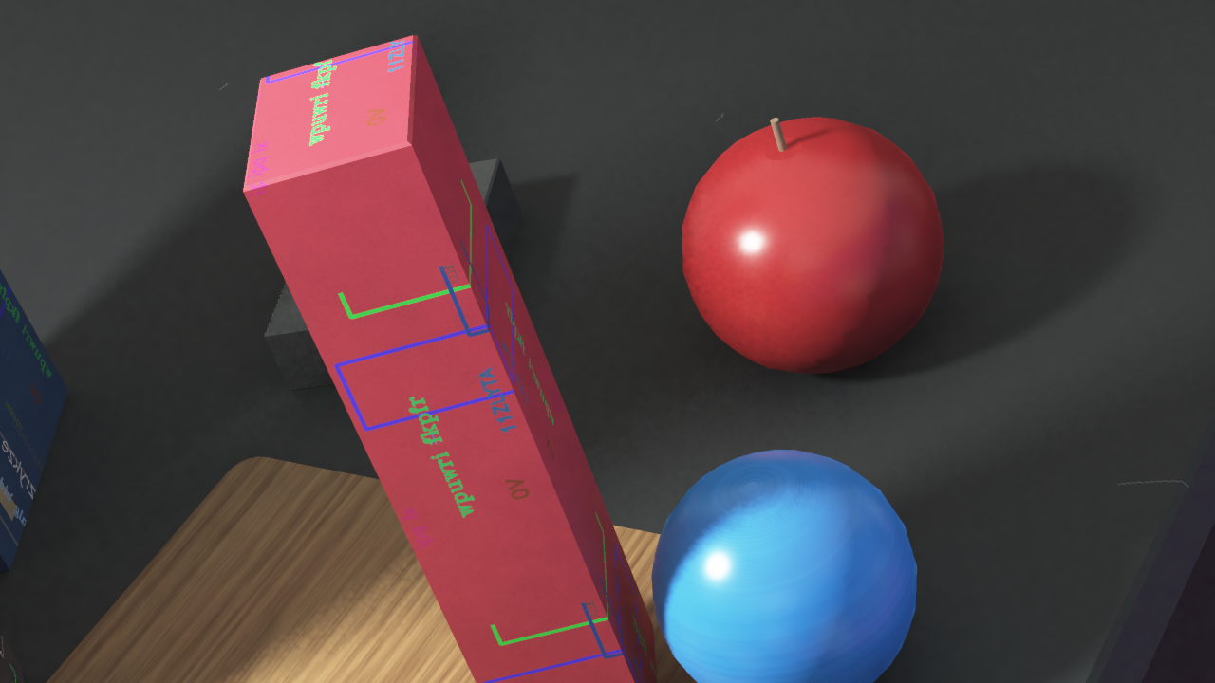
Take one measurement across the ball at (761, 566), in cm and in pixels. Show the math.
Actual size ≈ 6.5 cm
Edge pixels: (653, 566), (916, 566)
Size in the image = 916 - 653 = 263 px
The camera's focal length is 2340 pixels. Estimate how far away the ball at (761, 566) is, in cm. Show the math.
Depth = focal length · actual size / size in the image = 2340 · 6.5 / 263 = 57.8 cm
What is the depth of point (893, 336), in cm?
67.9
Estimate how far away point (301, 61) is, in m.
0.956
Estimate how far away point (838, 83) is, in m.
0.826
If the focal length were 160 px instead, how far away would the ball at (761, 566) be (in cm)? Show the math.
Depth = focal length · actual size / size in the image = 160 · 6.5 / 263 = 4.0 cm
